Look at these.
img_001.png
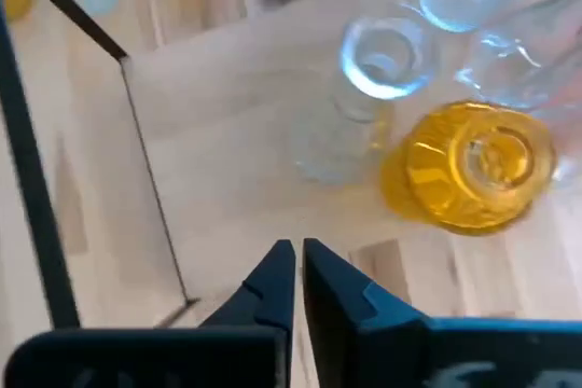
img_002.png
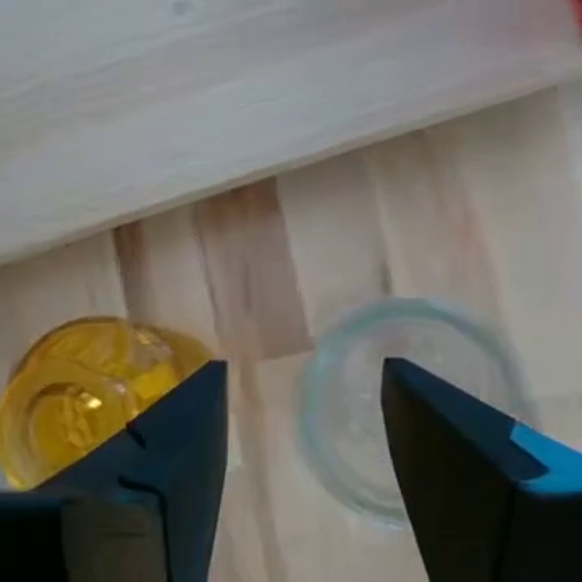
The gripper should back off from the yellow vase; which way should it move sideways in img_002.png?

right

